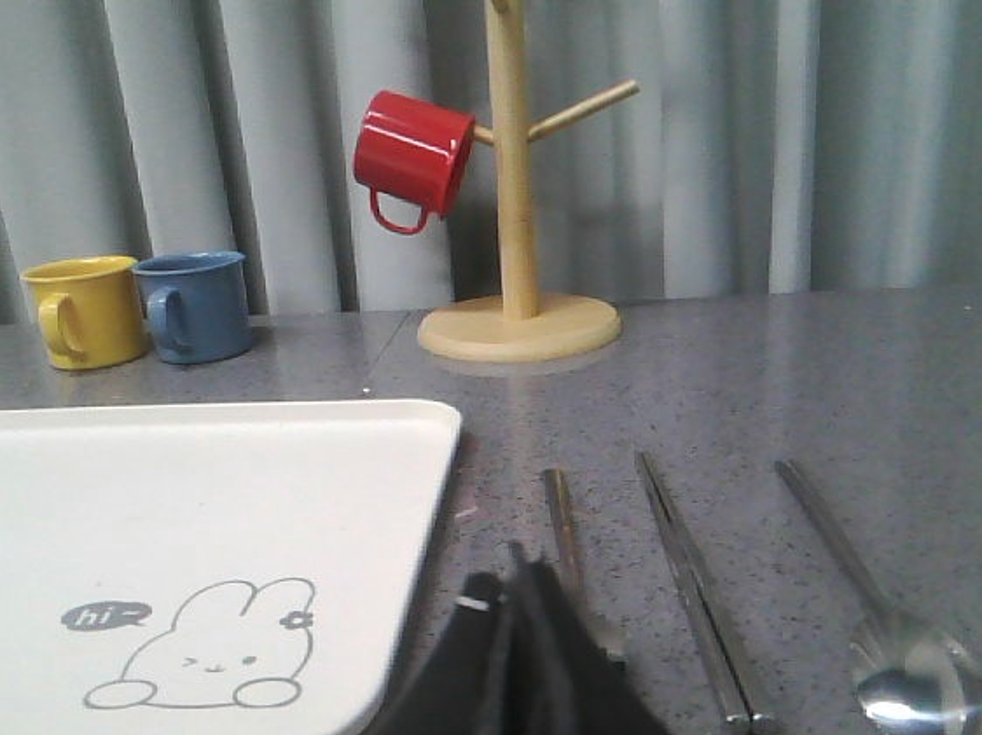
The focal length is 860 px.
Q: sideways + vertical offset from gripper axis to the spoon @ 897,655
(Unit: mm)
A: Move 119 mm right and 96 mm down.
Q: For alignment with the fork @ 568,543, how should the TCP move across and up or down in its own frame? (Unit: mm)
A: Shift 24 mm right and 103 mm down.
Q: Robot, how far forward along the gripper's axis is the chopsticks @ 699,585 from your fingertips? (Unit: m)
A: Close to 0.167 m.
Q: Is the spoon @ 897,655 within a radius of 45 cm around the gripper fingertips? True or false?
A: True.
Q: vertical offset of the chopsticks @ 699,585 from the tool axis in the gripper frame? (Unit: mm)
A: You'd move 100 mm down.
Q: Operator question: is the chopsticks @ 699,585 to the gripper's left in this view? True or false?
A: False.
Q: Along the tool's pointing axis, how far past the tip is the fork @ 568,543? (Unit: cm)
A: Around 20.3 cm forward.
